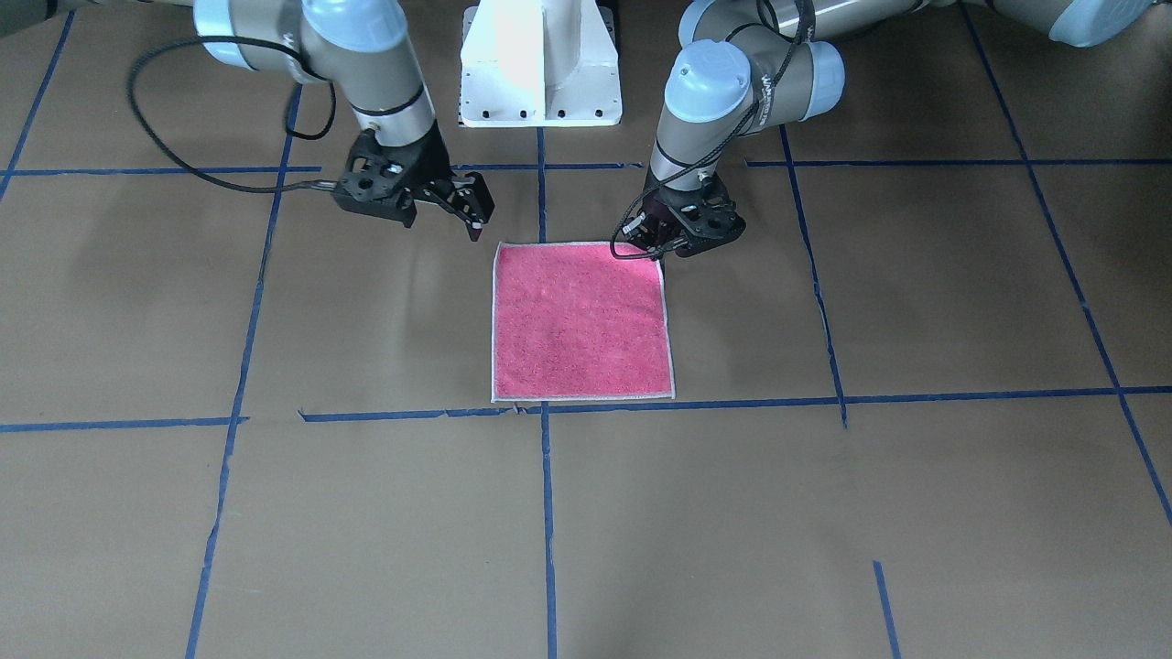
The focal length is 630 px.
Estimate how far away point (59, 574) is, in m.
0.729
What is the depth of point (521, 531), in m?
0.773
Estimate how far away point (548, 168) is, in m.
0.997
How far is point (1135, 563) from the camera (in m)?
0.785
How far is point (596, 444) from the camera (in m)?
0.818
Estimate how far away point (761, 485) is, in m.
0.808
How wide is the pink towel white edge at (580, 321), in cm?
24.6
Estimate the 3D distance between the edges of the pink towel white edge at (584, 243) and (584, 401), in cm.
23.8
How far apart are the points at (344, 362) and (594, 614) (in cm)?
45.6
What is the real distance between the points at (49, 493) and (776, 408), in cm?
91.5
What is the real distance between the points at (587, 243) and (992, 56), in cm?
84.1
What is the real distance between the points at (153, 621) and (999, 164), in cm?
135.5
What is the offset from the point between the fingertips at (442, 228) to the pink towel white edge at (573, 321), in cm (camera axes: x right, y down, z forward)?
16.4, 11.7, 8.2
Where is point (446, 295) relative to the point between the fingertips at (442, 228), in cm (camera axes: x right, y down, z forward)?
-1.5, 7.9, 8.8
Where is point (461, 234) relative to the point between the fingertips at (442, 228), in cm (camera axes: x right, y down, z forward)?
-0.4, -1.4, 13.7
